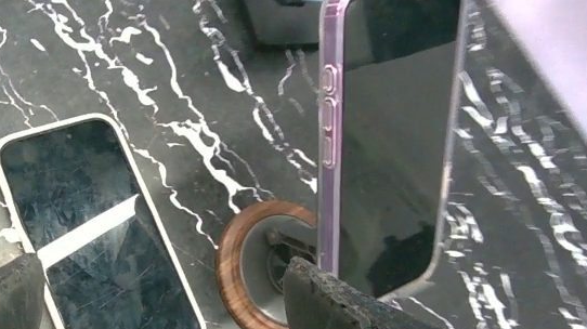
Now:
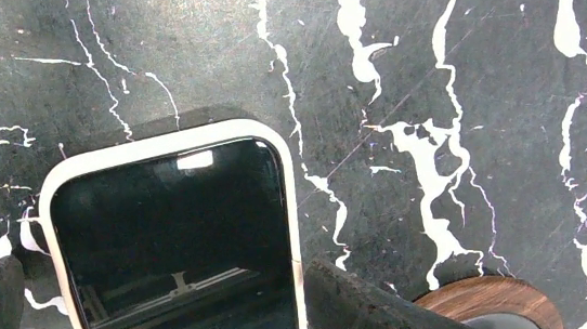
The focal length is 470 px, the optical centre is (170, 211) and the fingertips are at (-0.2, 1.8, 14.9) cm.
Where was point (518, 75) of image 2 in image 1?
[220, 99]
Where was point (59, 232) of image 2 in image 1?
[5, 169]
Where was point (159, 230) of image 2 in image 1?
[60, 166]
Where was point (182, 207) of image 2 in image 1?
[70, 153]
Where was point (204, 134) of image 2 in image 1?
[73, 120]
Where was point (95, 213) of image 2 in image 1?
[24, 158]
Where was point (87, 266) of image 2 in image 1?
[23, 189]
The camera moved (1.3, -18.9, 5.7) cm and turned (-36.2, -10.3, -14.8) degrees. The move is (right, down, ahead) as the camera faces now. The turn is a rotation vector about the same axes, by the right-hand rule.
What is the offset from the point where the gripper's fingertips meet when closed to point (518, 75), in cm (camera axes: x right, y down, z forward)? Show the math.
Match in image 1: (220, 99)
Lens distortion: small
Without the rotation = (220, 99) rotated by (36.2, 10.3, 14.8) degrees = (455, -312)
Parallax in y = -312 − 75 = -387 px
Pixels from centre = -312 − 211 = -523 px
Depth = (focal length × move down − pixels from centre × move ahead) ÷ parallax = (470 × (-18.9) − (-523) × 5.7) ÷ (-387) = (-8883 − (-2981.1)) ÷ (-387) = -5901.9 ÷ (-387) = 15.3 cm
Right of the camera ≈ 11.5 cm
Down from the camera ≈ -4.5 cm
Offset = (right, down, depth) − fingertips = (11.5, -4.5, 15.3) − (-0.2, 1.8, 14.9) = (11.7, -6.3, 0.4) cm
Would closing now pinch that exact spot? no
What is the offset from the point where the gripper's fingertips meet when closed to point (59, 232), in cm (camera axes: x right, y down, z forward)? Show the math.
Match in image 1: (5, 169)
Lens distortion: small
Without the rotation = (5, 169) rotated by (36.2, 10.3, 14.8) degrees = (124, -235)
Parallax in y = -235 − 232 = -467 px
Pixels from centre = -235 − 211 = -446 px
Depth = (focal length × move down − pixels from centre × move ahead) ÷ parallax = (470 × (-18.9) − (-446) × 5.7) ÷ (-467) = (-8883 − (-2542.2)) ÷ (-467) = -6340.8 ÷ (-467) = 13.6 cm
Right of the camera = (x − centre x) × depth ÷ focal length = (59 − 170) × 13.6 ÷ 470 = -3.2 cm
Down from the camera = (y − centre y) × depth ÷ focal length = (232 − 211) × 13.6 ÷ 470 = 0.6 cm
Offset = (right, down, depth) − fingertips = (-3.2, 0.6, 13.6) − (-0.2, 1.8, 14.9) = (-3.0, -1.2, -1.3) cm
Would closing now pinch that exact spot? maybe
